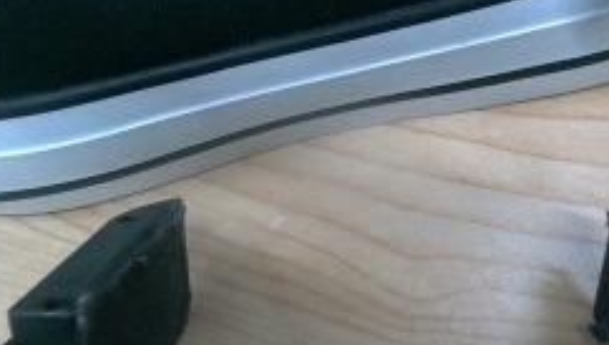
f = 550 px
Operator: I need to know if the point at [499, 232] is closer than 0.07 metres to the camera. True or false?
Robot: false
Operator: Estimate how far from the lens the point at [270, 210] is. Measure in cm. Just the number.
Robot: 11.4
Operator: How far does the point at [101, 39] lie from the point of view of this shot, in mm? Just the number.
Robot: 86
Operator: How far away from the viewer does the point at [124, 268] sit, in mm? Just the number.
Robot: 70
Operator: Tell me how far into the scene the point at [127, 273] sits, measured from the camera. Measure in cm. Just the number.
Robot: 7.1
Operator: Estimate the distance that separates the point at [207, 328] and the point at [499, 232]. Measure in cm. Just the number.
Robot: 6.0
